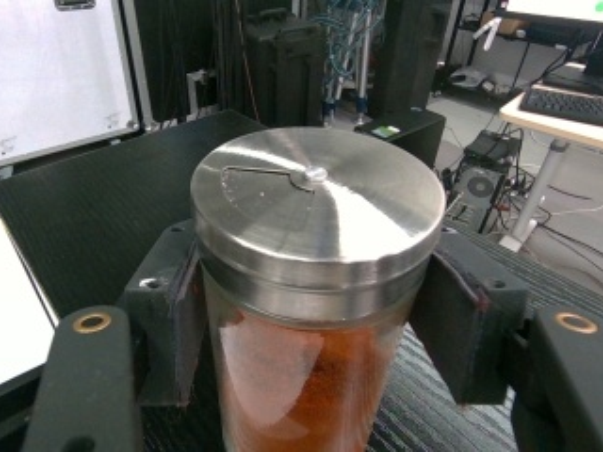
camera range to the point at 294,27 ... 1.8m
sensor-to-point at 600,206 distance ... 1.9m
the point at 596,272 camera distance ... 1.6m
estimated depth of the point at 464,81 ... 2.8m
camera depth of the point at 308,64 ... 1.9m
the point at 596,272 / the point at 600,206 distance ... 0.5m
